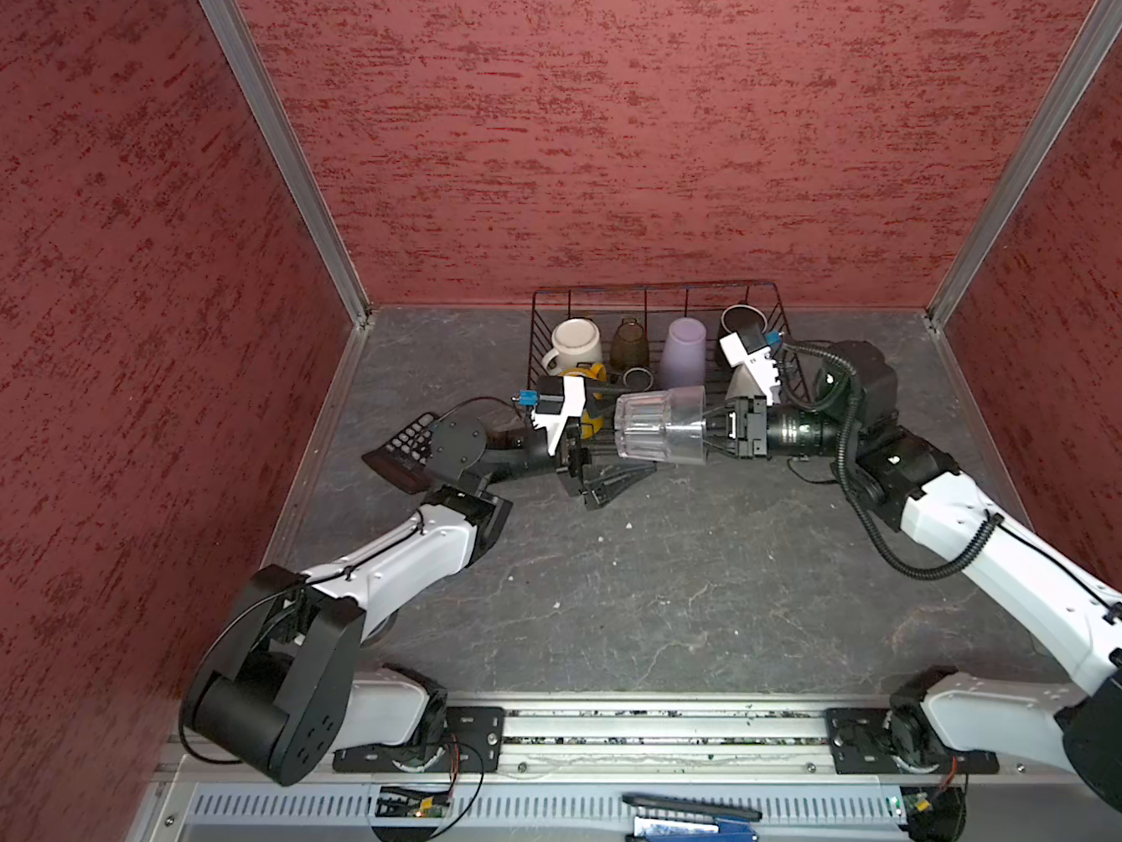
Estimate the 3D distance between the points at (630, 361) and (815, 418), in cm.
47.7
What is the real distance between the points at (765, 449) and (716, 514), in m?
0.38
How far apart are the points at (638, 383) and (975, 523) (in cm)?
53.8
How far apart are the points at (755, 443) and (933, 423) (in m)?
0.62
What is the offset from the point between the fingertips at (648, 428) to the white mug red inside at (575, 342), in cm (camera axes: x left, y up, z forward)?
11.1, 11.1, 37.2
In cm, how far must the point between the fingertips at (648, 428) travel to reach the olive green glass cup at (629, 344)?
39.6
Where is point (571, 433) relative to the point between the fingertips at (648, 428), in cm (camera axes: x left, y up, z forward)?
8.4, -0.5, -1.0
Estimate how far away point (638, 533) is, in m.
0.94
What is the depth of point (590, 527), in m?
0.94
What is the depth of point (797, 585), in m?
0.89
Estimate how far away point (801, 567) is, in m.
0.90
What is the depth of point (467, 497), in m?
0.67
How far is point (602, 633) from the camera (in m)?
0.84
